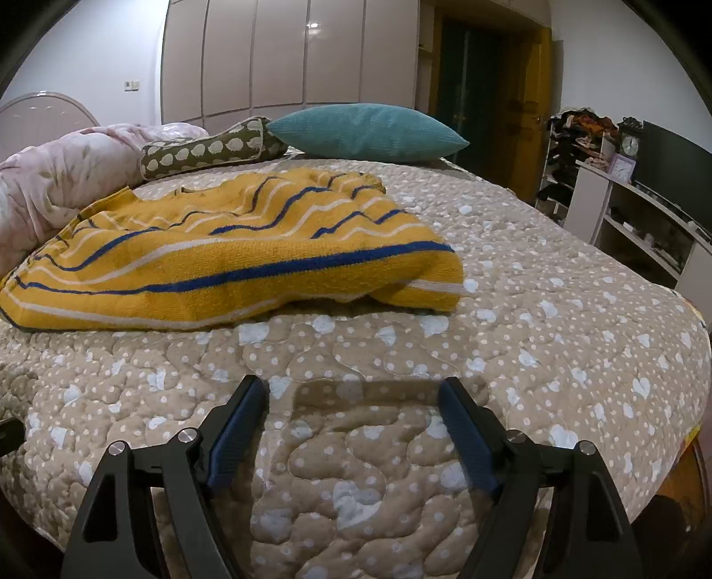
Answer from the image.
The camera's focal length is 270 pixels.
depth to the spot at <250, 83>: 1.48 m.
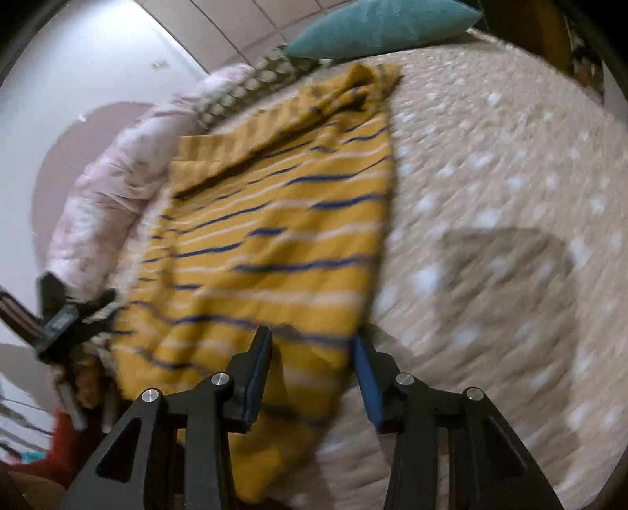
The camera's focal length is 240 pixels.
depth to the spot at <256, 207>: 0.21 m.
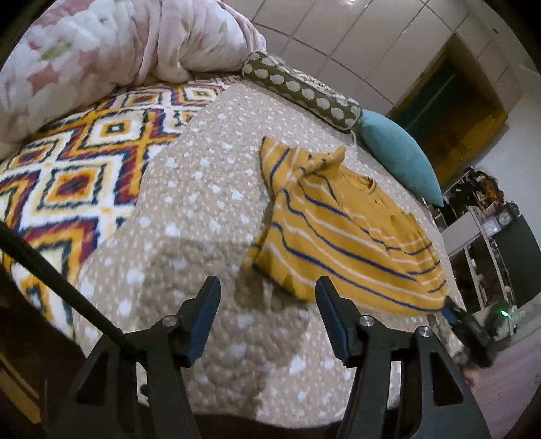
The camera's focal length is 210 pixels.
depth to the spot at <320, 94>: 0.52 m.
